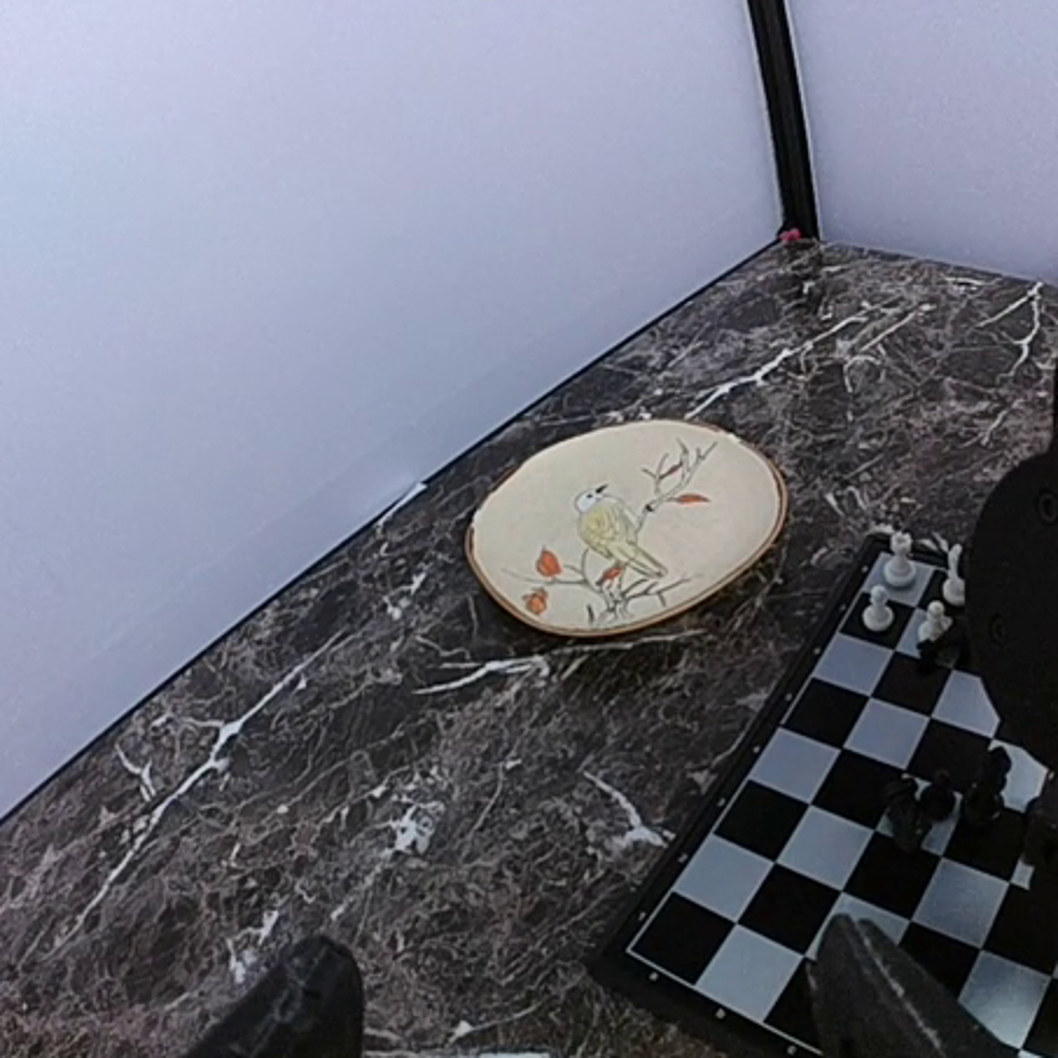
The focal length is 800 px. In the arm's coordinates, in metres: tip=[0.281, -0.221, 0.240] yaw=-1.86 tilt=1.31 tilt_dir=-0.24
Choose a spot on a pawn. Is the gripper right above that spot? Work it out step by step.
Pawn: pixel (879, 615)
Going straight down, the gripper lands: below the image
Gap right in the image ≈ 0.110 m
Gap up in the image ≈ 0.240 m
Image right, in the arm's axes = (cos(yaw), sin(yaw)) = (cos(-1.86), sin(-1.86)) = (-0.285, -0.958)
Image up, in the arm's axes = (-sin(yaw), cos(yaw)) = (0.958, -0.285)
Move = gap right * image right + gap up * image up = 0.110 * (-0.285, -0.958) + 0.240 * (0.958, -0.285) = (0.199, -0.174) m
Target = tip + move = (0.281, -0.221) + (0.199, -0.174) = (0.480, -0.395) m
Distance to move = sqrt(0.199^2 + (-0.174)^2) = 0.264 m
Lined up (within 0.02 m)? 0.264 >= 0.02, so no
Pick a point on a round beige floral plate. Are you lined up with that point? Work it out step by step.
Round beige floral plate: pixel (624, 521)
Going straight down, the gripper lands: below the image
Gap right in the image ≈ -0.018 m
Gap up in the image ≈ 0.371 m
Image right, in the arm's axes = (cos(yaw), sin(yaw)) = (cos(-1.86), sin(-1.86)) = (-0.285, -0.958)
Image up, in the arm's axes = (-sin(yaw), cos(yaw)) = (0.958, -0.285)
Move = gap right * image right + gap up * image up = -0.018 * (-0.285, -0.958) + 0.371 * (0.958, -0.285) = (0.361, -0.088) m
Target = tip + move = (0.281, -0.221) + (0.361, -0.088) = (0.642, -0.309) m
Distance to move = sqrt(0.361^2 + (-0.088)^2) = 0.372 m
Lined up (within 0.02 m)? 0.372 >= 0.02, so no
